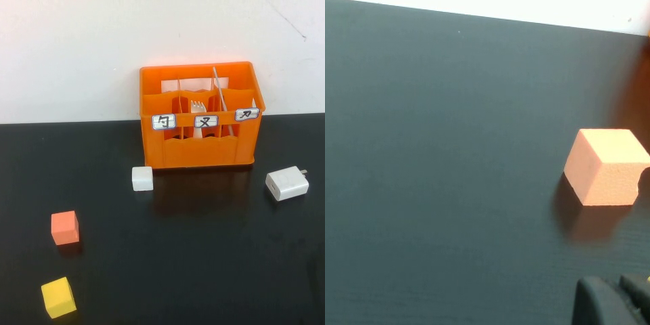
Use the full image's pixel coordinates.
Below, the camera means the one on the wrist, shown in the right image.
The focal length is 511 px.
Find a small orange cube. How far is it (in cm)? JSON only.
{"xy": [607, 165], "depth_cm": 32.5}
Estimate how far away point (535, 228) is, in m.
0.324
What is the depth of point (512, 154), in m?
0.383
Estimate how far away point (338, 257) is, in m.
0.288
